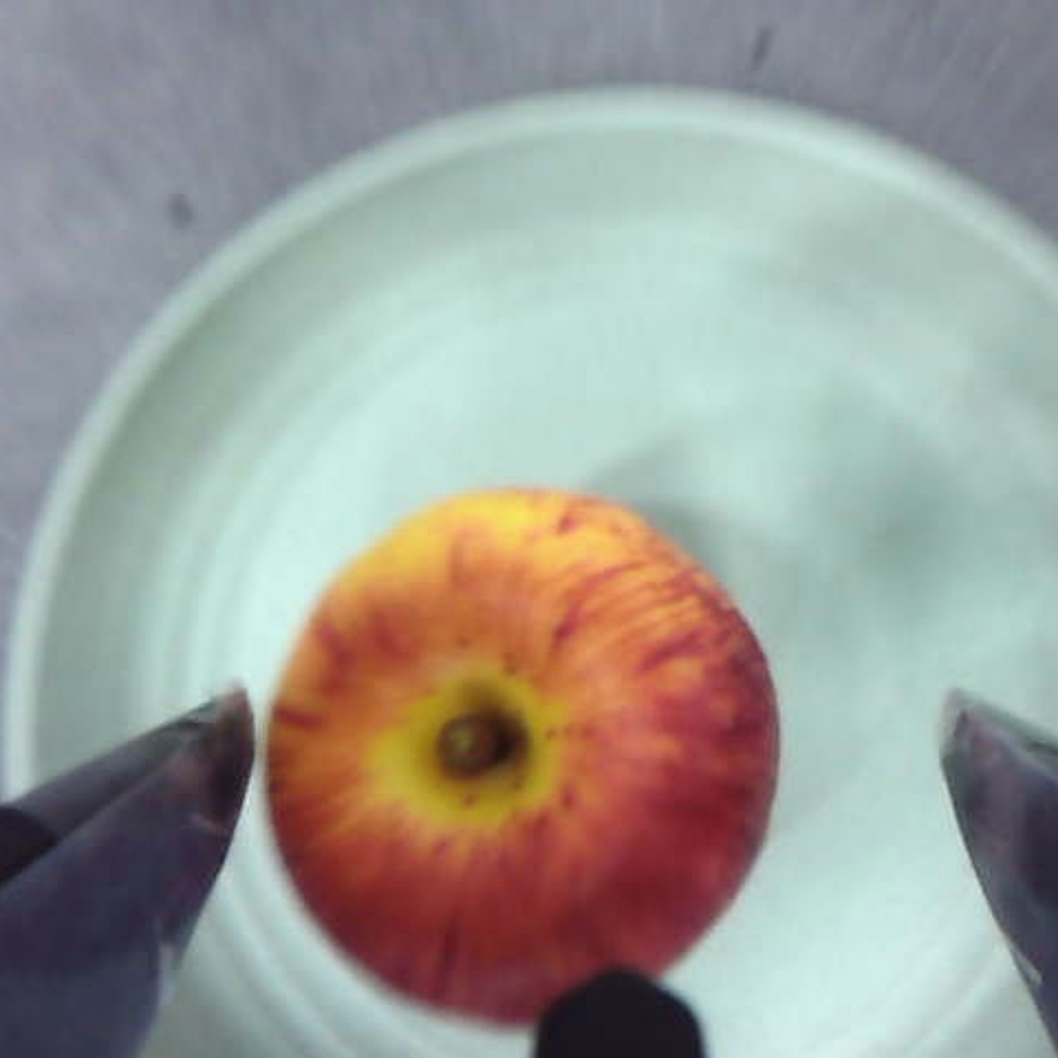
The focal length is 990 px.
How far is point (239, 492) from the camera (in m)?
0.20
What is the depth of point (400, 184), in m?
0.20
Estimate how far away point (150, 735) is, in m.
0.11
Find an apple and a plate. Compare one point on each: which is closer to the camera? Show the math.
Apple: pixel (525, 726), depth ≈ 12.2 cm
Plate: pixel (735, 318), depth ≈ 19.1 cm
Compare the depths: 12.2 < 19.1
Answer: apple
